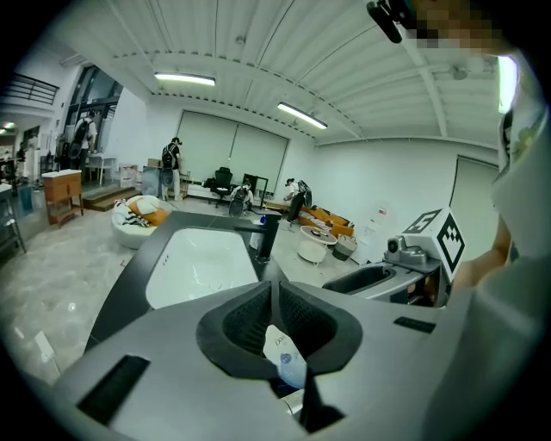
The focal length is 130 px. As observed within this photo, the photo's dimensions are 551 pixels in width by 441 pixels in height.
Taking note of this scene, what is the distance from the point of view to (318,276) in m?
1.844

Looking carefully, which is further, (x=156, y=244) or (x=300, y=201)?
(x=300, y=201)

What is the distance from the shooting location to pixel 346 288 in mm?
157

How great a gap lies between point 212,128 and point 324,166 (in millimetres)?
3993

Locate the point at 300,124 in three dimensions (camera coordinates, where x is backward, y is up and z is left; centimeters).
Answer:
(-378.2, 321.6, -88.0)

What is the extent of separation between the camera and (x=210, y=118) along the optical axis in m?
3.325

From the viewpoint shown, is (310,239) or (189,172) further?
(189,172)

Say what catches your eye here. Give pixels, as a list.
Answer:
- bottle [283, 356]

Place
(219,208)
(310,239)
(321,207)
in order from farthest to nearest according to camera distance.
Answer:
(321,207)
(219,208)
(310,239)

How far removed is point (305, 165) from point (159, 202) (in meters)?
4.763

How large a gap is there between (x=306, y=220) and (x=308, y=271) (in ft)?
6.720

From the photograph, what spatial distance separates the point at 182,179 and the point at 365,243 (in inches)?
205.71

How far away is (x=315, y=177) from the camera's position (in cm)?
459.8

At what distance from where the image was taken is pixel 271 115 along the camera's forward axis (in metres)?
3.650

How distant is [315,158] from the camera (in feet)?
15.619

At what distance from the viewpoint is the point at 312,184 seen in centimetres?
466.6

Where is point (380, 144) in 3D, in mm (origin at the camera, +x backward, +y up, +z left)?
(-2523, 1936, -2699)

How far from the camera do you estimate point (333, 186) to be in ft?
12.525
